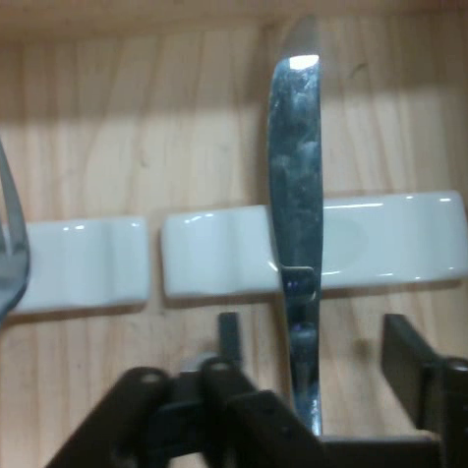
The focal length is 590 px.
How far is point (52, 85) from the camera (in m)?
0.24
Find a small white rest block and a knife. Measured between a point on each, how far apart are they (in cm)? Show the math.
Small white rest block: at (386, 240), depth ≈ 22.0 cm
Knife: at (295, 176), depth ≈ 22.4 cm
Difference across the image ≈ 4.1 cm
Depth difference = 22.4 - 22.0 = 0.4 cm
Straight-line distance = sqrt(difference across the image^2 + depth difference^2) = sqrt(4.1^2 + 0.4^2) = 4.1 cm
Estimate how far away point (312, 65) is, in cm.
23.3
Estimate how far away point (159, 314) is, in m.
0.23
